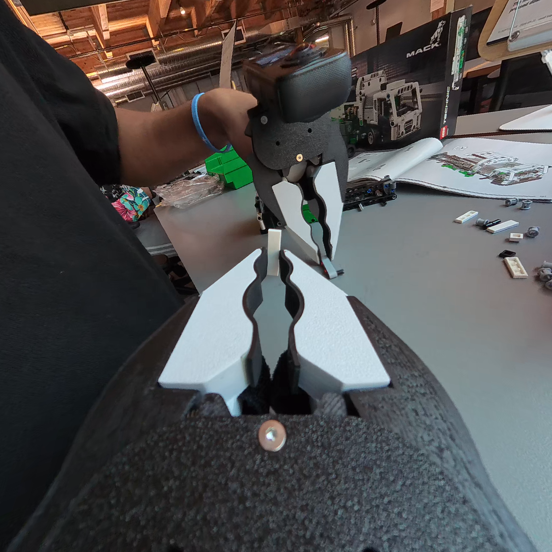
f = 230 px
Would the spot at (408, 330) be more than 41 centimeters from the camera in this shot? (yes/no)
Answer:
no
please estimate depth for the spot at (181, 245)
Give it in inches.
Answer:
~17.6 inches
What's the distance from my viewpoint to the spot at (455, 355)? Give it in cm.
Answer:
~15.0 centimeters
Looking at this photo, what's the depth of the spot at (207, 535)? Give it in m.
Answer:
~0.038 meters
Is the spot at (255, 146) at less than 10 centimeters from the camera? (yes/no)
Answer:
no
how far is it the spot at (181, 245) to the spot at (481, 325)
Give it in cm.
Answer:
~44.4 centimeters
